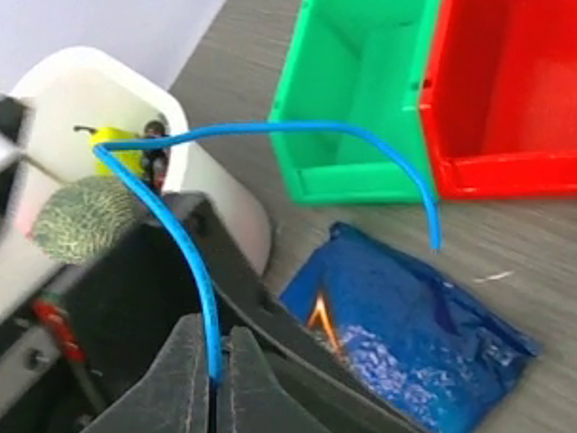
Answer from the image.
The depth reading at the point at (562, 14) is 53.5 cm.
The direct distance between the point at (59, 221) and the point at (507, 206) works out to 32.9 cm.
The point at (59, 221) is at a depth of 56.9 cm.
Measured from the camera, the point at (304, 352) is 22.3 cm away.
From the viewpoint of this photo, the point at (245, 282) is 22.9 cm away.
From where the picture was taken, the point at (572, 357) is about 43.7 cm away.
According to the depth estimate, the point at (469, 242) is 50.5 cm from the camera.
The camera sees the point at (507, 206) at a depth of 50.0 cm.
